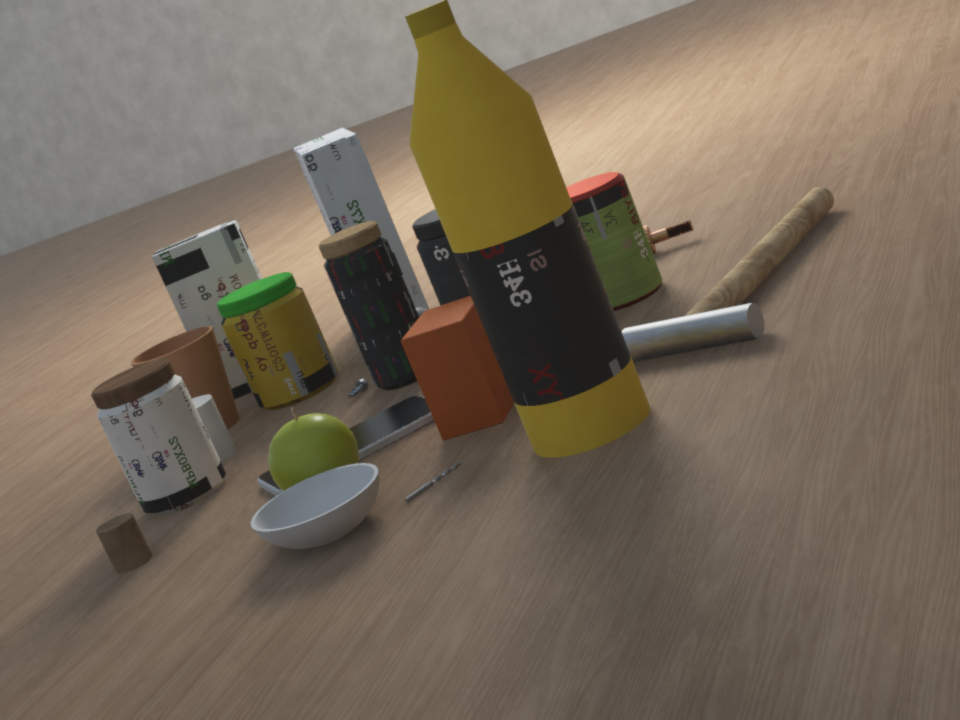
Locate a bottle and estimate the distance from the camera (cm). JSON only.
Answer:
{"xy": [519, 245], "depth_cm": 96.2}

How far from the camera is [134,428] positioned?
1221 millimetres

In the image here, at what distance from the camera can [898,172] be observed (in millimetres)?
1387

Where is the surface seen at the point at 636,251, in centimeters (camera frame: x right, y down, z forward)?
(13.8, -9.6, 129.9)

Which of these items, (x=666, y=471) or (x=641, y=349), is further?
(x=641, y=349)

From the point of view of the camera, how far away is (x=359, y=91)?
4447 mm

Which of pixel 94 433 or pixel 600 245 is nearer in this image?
pixel 600 245

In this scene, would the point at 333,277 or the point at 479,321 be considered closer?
the point at 479,321

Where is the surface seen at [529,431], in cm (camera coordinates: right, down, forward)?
(3.4, 5.0, 102.3)

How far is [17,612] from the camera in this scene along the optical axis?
3.785ft

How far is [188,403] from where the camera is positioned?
1.249m

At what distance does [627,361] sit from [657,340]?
0.113 m

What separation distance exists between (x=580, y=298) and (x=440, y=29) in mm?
198

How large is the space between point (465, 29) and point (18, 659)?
343.5cm

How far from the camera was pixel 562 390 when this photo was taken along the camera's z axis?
988mm

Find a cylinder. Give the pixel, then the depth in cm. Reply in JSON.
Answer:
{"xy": [124, 543], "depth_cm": 113.6}

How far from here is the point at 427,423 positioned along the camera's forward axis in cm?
120.2

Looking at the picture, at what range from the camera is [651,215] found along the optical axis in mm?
1631

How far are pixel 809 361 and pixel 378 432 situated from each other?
37.6 centimetres
